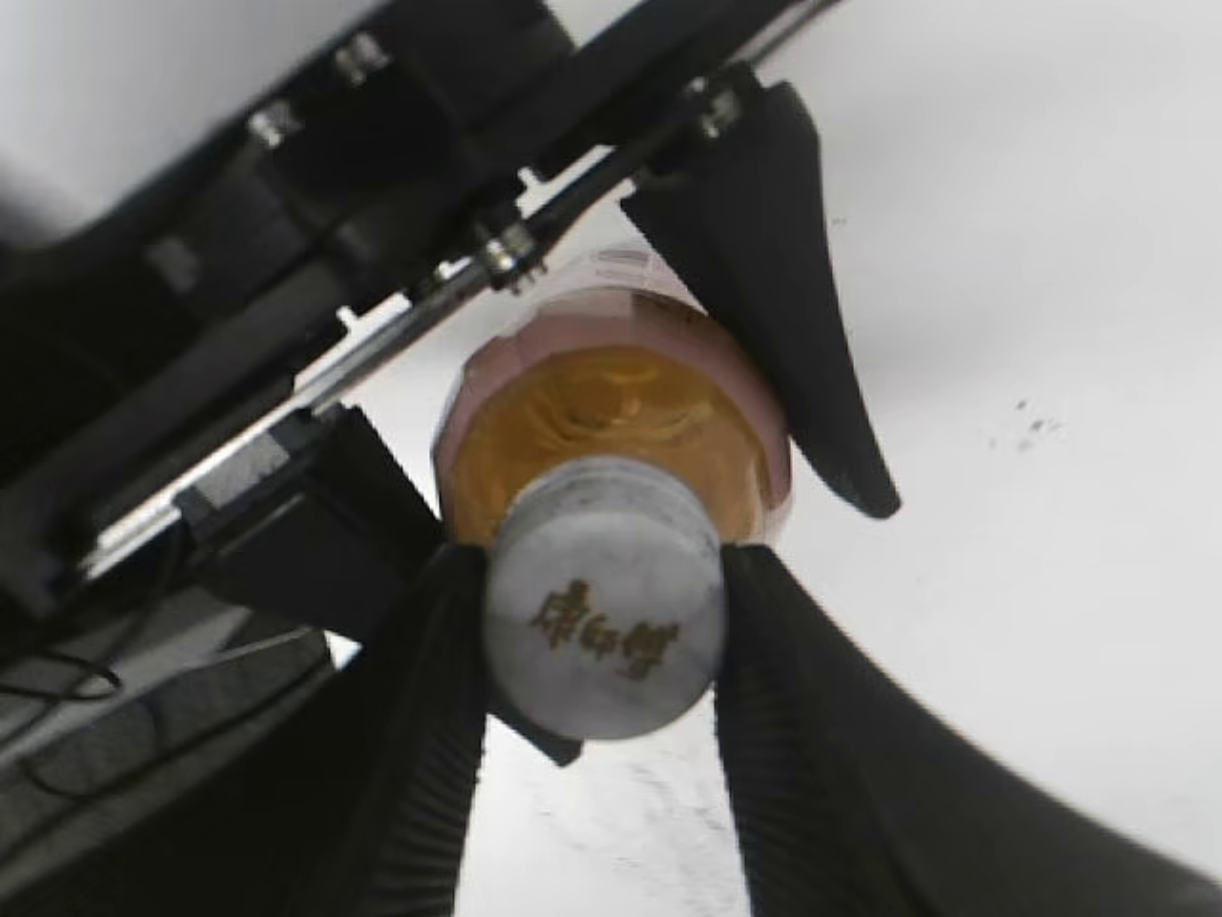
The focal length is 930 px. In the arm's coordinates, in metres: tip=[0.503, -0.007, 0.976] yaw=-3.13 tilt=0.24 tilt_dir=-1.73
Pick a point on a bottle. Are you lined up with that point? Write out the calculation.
Bottle: pixel (613, 440)
Where the gripper would land: (606, 620)
Error right in the picture: about 0.002 m
Error up in the picture: about 0.019 m
Picture right, in the arm's axes = (cos(yaw), sin(yaw)) = (cos(-3.13), sin(-3.13)) = (-1.000, -0.012)
Picture up, in the arm's axes = (-sin(yaw), cos(yaw)) = (0.012, -1.000)
Move = error right * picture right + error up * picture up = 0.002 * (-1.000, -0.012) + 0.019 * (0.012, -1.000) = (-0.002, -0.019) m
New position = tip + move = (0.503, -0.007) + (-0.002, -0.019) = (0.501, -0.026) m
Length of the move = sqrt((-0.002)^2 + (-0.019)^2) = 0.019 m
Lined up (within 0.02 m)? 0.019 < 0.02, so yes
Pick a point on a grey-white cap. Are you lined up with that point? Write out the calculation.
Grey-white cap: pixel (604, 602)
Where the gripper would land: (606, 620)
Error right in the picture: about -0.001 m
Error up in the picture: about 0.007 m
Picture right, in the arm's axes = (cos(yaw), sin(yaw)) = (cos(-3.13), sin(-3.13)) = (-1.000, -0.012)
Picture up, in the arm's axes = (-sin(yaw), cos(yaw)) = (0.012, -1.000)
Move = error right * picture right + error up * picture up = -0.001 * (-1.000, -0.012) + 0.007 * (0.012, -1.000) = (0.001, -0.007) m
New position = tip + move = (0.503, -0.007) + (0.001, -0.007) = (0.504, -0.014) m
Length of the move = sqrt(0.001^2 + (-0.007)^2) = 0.007 m
Lined up (within 0.02 m)? 0.007 < 0.02, so yes
